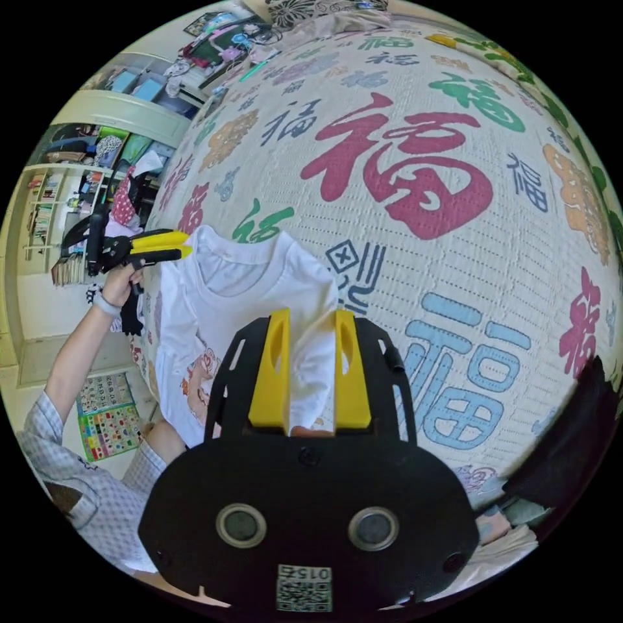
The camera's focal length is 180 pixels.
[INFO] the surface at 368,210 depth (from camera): 0.156m.
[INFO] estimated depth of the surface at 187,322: 0.308m.
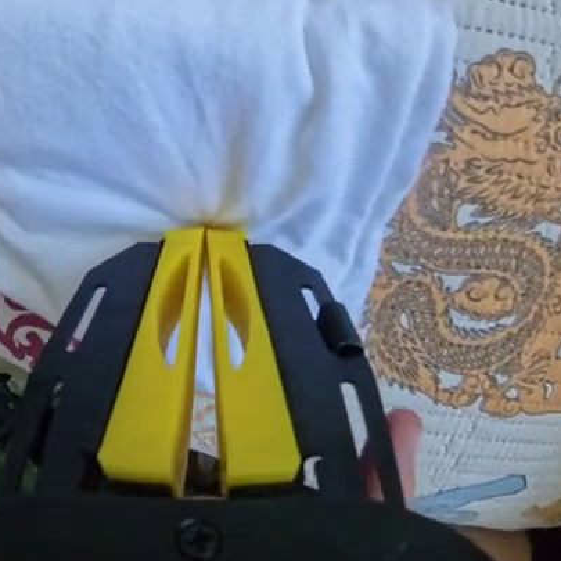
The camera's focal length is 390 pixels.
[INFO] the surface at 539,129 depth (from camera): 0.140m.
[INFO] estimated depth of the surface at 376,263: 0.167m.
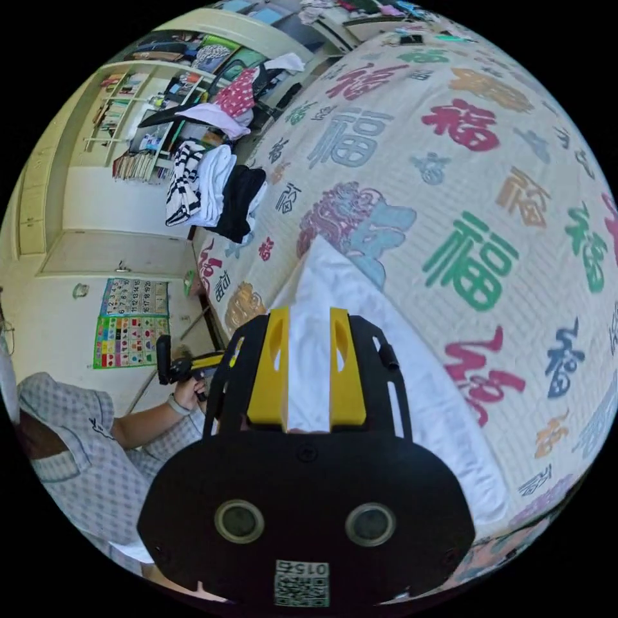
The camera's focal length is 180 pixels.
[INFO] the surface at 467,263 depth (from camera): 0.155m.
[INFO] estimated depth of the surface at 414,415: 0.192m.
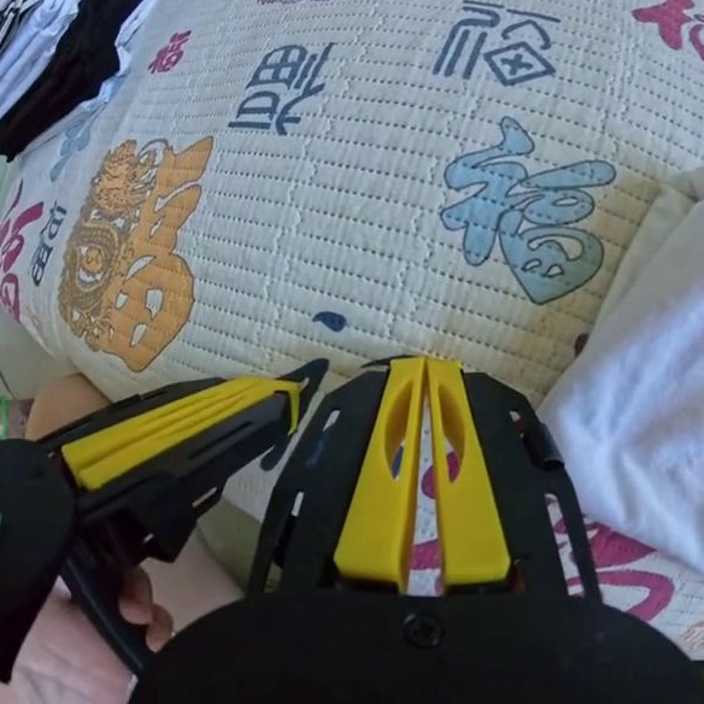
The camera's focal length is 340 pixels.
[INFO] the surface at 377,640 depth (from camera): 0.042m.
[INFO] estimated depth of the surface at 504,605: 0.042m.
